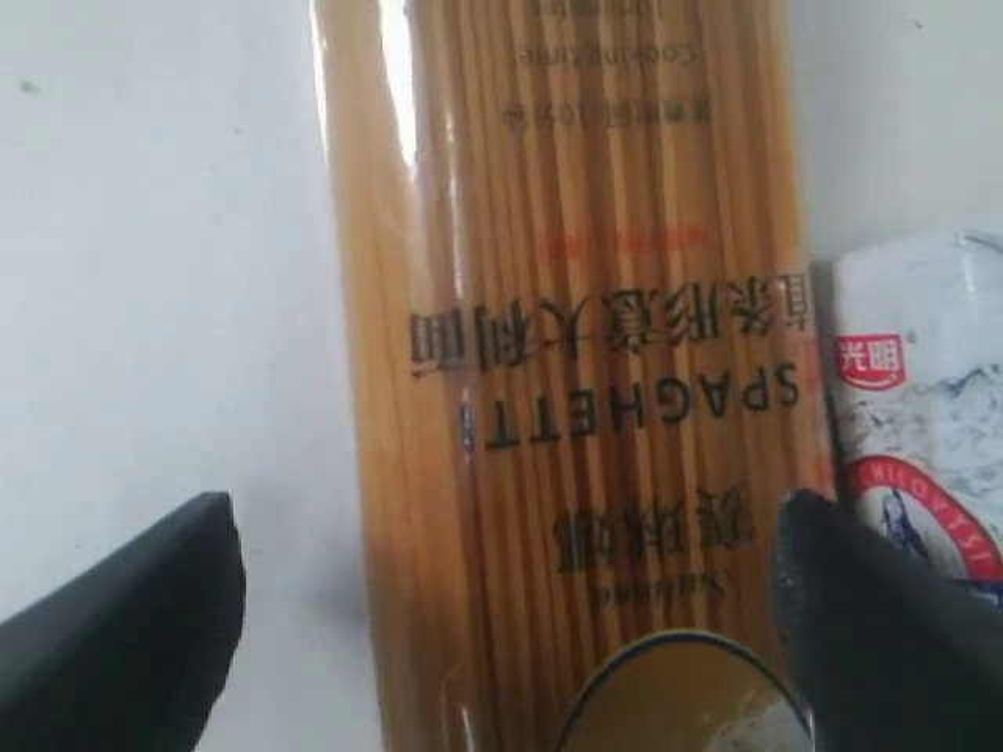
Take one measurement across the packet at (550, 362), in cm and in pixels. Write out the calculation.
Actual span ≈ 8.4 cm
Endpoints: (352, 383), (815, 336)
Apparent span = √((815 - 352)² + (383 - 336)²) = 465 px
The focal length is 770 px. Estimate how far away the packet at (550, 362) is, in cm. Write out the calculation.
Depth = focal length × actual span / apparent span = 770 × 8.4 / 465 = 13.9 cm
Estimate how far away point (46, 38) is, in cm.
12.9
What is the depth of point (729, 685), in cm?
13.1
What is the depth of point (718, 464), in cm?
13.2
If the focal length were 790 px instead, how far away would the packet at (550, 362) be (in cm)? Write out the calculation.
Depth = focal length × actual span / apparent span = 790 × 8.4 / 465 = 14.3 cm
